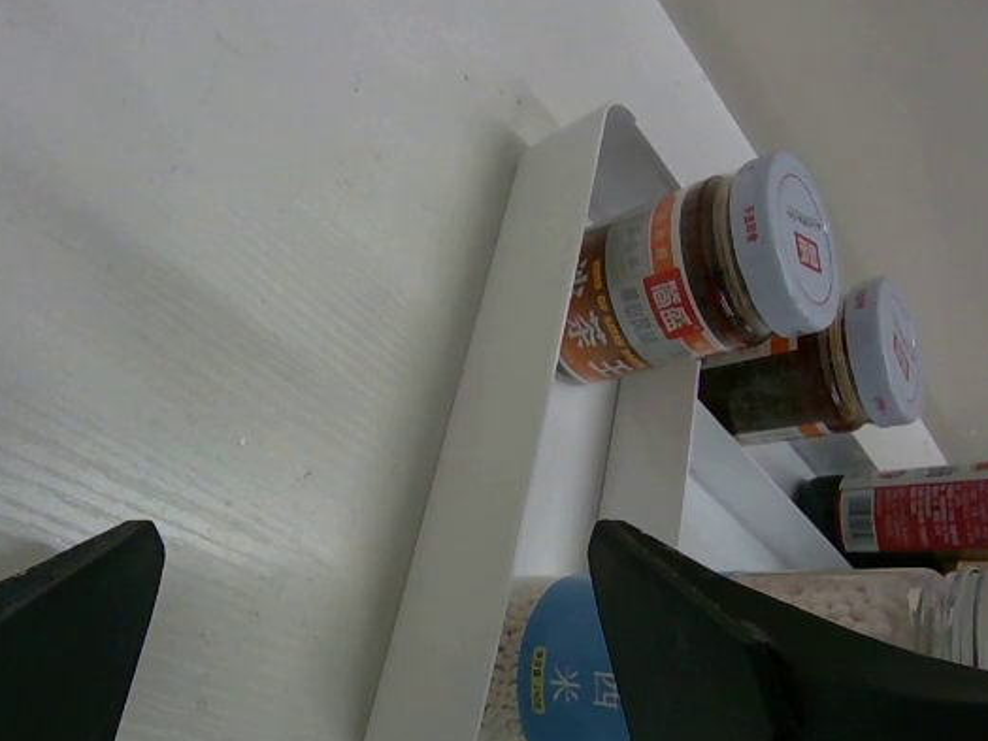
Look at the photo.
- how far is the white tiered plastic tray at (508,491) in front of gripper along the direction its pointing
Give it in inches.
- 2 in
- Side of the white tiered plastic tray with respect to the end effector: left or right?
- right
